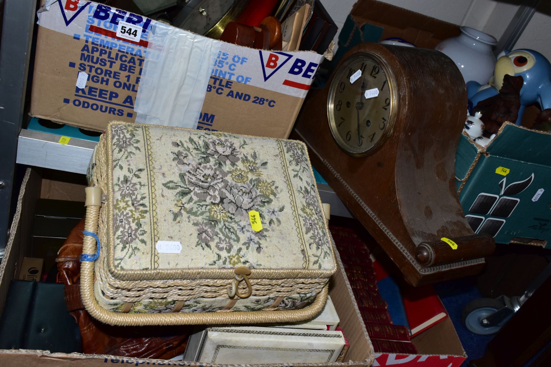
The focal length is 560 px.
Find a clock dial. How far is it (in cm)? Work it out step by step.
Position in the image: (361, 104)
Edges: (357, 154), (366, 52)
Size in the image = sqrt((366 - 357)^2 + (154 - 52)^2) = 102 px
Real size ≈ 14.8 cm
Distance = focal length * real size / size in the image = 560 * 14.8 / 102 = 81.3 cm
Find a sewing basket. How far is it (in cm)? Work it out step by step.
Position in the image: (201, 229)
Edges: (87, 216), (331, 247)
Size in the image = sqrt((331 - 87)^2 + (247 - 216)^2) = 246 px
Real size ≈ 27.4 cm
Distance = focal length * real size / size in the image = 560 * 27.4 / 246 = 62.4 cm
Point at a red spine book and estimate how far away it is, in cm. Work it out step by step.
Position in the image: (422, 308)
Edges: (418, 287), (426, 329)
Size in the image = sqrt((426 - 418)^2 + (329 - 287)^2) = 43 px
Real size ≈ 7.4 cm
Distance = focal length * real size / size in the image = 560 * 7.4 / 43 = 96.4 cm
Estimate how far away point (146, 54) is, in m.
0.72
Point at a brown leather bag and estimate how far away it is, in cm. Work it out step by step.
Position in the image: (106, 332)
Edges: (55, 261), (168, 358)
Size in the image = sqrt((168 - 55)^2 + (358 - 261)^2) = 149 px
Real size ≈ 19.3 cm
Distance = focal length * real size / size in the image = 560 * 19.3 / 149 = 72.5 cm
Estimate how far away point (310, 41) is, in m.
0.82
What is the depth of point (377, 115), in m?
0.78
